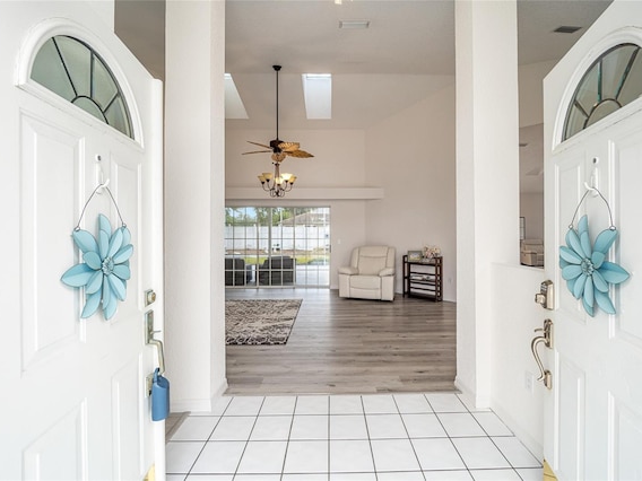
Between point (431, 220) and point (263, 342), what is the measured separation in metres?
4.41

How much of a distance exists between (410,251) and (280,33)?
471cm

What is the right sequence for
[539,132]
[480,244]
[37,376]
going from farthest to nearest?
1. [539,132]
2. [480,244]
3. [37,376]

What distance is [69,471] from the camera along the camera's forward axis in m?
0.98

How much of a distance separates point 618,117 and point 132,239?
1.68m

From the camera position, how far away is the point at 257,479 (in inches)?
68.5

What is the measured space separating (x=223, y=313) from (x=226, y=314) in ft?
9.69

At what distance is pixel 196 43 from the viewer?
2516 millimetres

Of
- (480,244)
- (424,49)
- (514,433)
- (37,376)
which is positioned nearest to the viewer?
(37,376)

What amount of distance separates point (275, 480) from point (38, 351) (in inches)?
52.6

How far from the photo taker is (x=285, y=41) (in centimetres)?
431

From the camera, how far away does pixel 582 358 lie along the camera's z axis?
1.22 m

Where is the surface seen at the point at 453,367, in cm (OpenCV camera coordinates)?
(122, 116, 313)

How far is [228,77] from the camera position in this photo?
6067 millimetres

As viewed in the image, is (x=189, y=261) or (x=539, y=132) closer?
(x=189, y=261)

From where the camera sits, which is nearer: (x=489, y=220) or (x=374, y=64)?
(x=489, y=220)

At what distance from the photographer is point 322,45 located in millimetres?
4417

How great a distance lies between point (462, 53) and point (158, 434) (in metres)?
3.11

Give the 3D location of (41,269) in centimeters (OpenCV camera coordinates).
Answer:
(-68, 7, 88)

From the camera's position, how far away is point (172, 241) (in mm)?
2513

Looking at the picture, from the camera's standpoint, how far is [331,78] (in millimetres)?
5985

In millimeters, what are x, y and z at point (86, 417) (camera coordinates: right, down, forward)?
(-688, 520, 1054)

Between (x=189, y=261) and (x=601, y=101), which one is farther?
(x=189, y=261)
